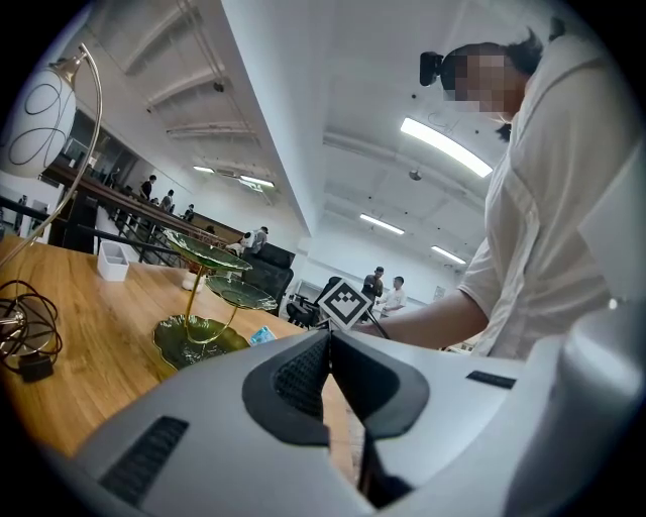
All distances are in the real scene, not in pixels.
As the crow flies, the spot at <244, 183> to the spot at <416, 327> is 560 cm.
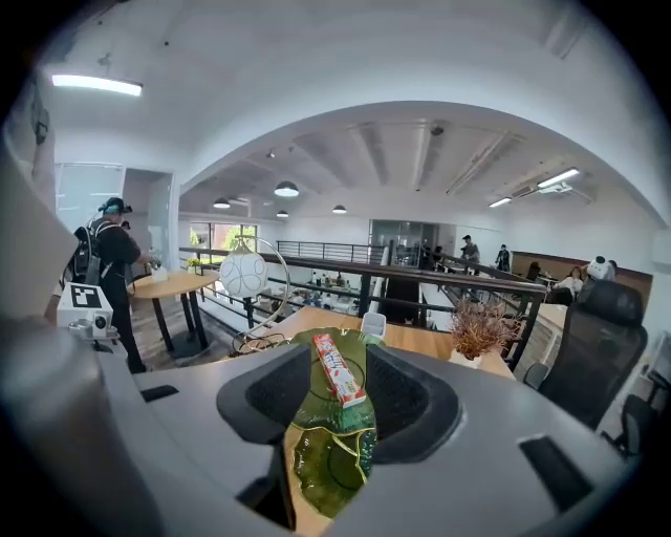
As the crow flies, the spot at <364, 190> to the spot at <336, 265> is 505 cm.
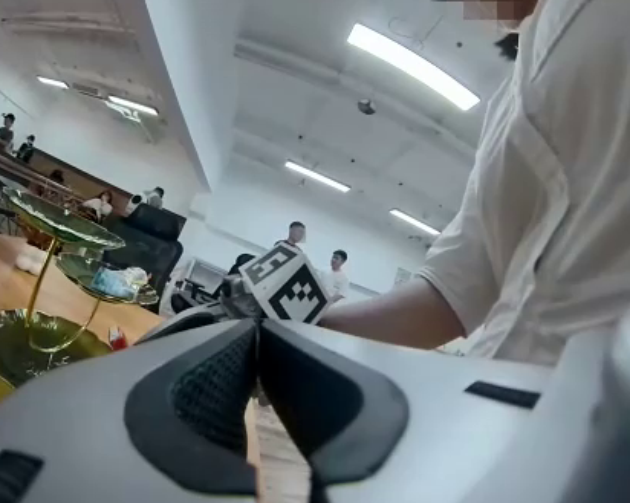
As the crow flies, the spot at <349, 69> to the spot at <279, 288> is 306 cm.
